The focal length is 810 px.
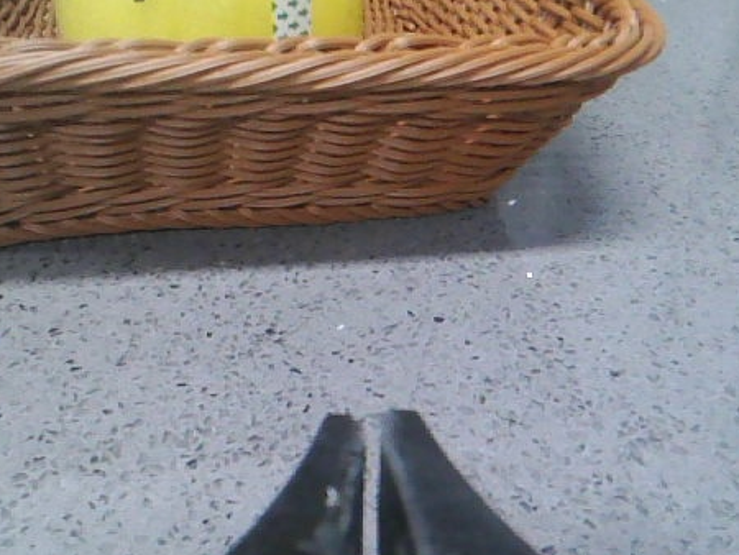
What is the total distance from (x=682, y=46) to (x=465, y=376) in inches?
11.16

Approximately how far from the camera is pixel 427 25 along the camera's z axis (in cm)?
35.3

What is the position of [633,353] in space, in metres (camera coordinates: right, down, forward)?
(0.067, 0.020, 0.208)

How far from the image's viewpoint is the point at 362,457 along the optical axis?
96 millimetres

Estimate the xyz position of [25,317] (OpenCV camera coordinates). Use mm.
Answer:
(-88, 10, 208)

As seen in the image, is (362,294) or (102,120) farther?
(362,294)

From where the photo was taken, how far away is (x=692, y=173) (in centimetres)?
29.1

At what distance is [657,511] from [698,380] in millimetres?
46

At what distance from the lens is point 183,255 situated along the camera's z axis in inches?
9.18

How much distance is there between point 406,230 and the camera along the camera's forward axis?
0.250m

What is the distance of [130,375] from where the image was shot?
19.2cm

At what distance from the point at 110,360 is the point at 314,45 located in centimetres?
9.0

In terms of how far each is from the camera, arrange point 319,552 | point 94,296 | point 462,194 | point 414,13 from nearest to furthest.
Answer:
point 319,552 < point 94,296 < point 462,194 < point 414,13

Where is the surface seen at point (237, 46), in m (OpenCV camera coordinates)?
(-0.031, -0.054, 0.189)

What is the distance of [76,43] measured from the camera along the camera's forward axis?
182mm

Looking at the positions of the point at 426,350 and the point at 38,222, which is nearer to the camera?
the point at 426,350

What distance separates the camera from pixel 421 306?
0.220 metres

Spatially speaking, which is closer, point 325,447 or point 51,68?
point 325,447

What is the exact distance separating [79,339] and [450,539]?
5.82 inches

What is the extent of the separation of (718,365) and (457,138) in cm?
8.9

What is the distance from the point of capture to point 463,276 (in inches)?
9.13

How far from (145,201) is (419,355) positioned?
8.8 centimetres

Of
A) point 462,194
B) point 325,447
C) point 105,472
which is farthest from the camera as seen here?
point 462,194
